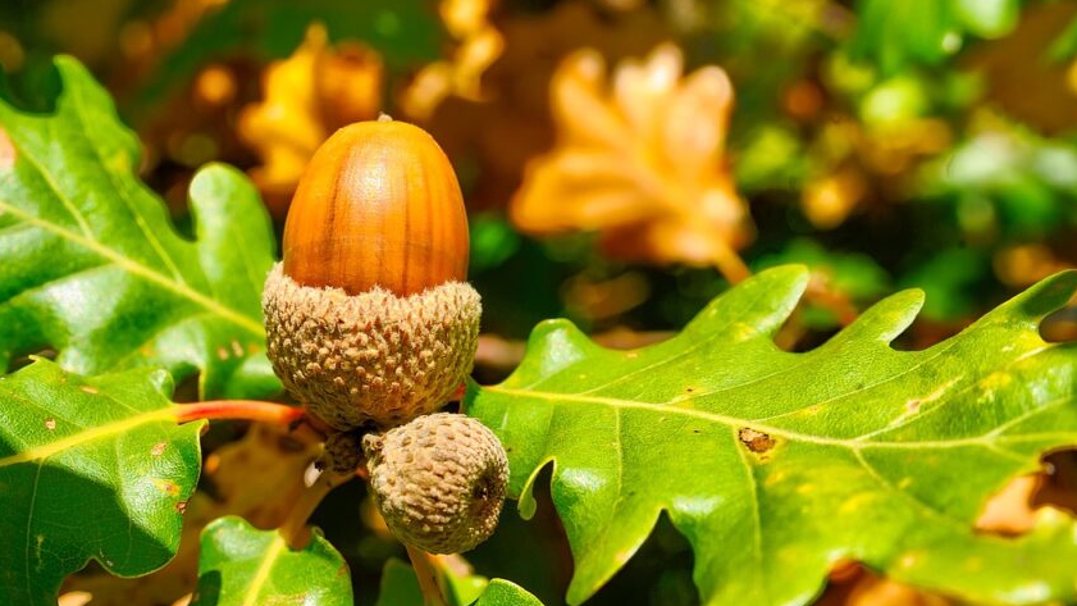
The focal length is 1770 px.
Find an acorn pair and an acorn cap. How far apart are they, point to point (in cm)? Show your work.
Acorn pair: at (388, 326), depth ≈ 15.8 cm
Acorn cap: at (370, 349), depth ≈ 15.9 cm
Difference across the image ≈ 0.3 cm
Depth difference = 15.9 - 15.8 = 0.1 cm
Straight-line distance = sqrt(difference across the image^2 + depth difference^2) = sqrt(0.3^2 + 0.1^2) = 0.3 cm
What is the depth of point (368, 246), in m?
0.158
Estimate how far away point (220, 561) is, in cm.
16.8
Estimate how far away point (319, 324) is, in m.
0.159
